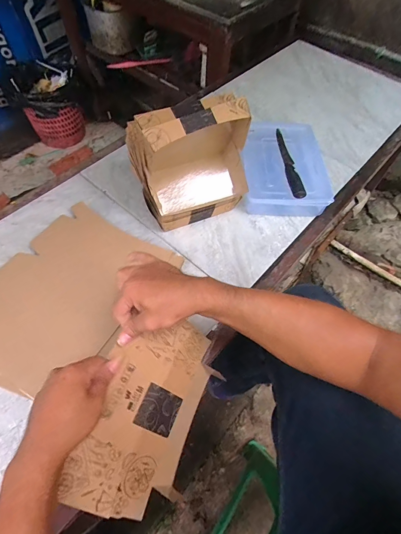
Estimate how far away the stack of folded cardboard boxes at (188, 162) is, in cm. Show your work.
Edge pixels: (187, 98), (186, 225)
Physical span across the line of sight ≈ 24.7 cm
Span in pixels = sqrt((187 - 186)^2 + (225 - 98)^2) = 127 px
Focal length ≈ 310 px
Distance from the camera = focal length * physical span / span in pixels = 310 * 24.7 / 127 = 60.3 cm
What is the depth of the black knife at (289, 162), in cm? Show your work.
Edge pixels: (275, 130), (303, 198)
Physical span across the line of sight ≈ 16.8 cm
Span in pixels = sqrt((303 - 275)^2 + (198 - 130)^2) = 74 px
Distance from the camera = focal length * physical span / span in pixels = 310 * 16.8 / 74 = 70.4 cm
